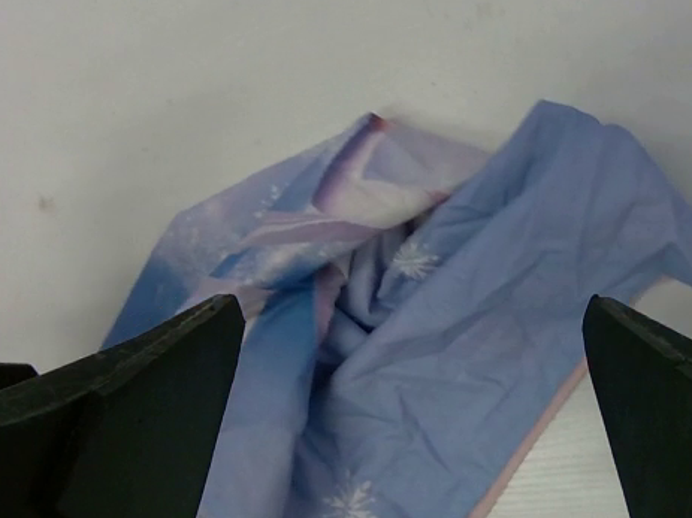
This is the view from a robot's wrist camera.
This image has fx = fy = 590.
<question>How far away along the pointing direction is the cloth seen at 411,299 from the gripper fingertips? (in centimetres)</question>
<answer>9.5 cm</answer>
